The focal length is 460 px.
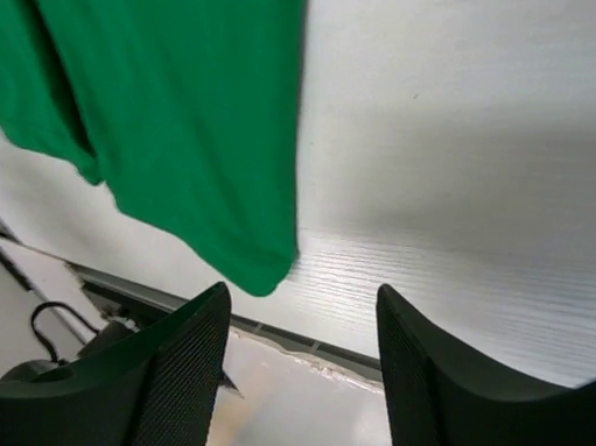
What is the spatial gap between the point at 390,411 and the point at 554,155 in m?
0.081

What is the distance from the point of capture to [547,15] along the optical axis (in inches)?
3.97

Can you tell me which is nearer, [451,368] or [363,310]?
[451,368]

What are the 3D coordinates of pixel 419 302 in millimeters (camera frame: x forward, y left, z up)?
(196, -53, -35)

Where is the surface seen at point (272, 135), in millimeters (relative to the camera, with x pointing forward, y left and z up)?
(173, 9, 32)

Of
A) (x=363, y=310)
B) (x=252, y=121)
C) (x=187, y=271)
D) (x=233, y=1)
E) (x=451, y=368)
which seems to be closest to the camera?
(x=451, y=368)

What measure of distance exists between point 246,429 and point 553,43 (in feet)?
1.760

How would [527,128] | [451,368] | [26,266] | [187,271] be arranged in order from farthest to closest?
1. [26,266]
2. [187,271]
3. [527,128]
4. [451,368]

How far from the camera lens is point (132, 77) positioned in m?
0.202

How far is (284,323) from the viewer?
29.0 centimetres

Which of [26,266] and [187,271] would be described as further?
[26,266]

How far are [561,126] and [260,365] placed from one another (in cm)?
29.0

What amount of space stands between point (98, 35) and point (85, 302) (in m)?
0.435

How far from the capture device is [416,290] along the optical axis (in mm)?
191

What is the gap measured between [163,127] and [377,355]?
161 millimetres

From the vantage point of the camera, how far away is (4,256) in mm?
676

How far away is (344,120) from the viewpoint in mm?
154

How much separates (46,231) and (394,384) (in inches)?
17.88

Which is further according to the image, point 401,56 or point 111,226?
point 111,226

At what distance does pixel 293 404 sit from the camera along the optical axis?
37.0 cm

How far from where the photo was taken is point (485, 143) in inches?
5.09

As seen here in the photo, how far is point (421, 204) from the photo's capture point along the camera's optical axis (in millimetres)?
159

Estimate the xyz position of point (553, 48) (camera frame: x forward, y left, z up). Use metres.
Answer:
(0.104, -0.059, 0.041)
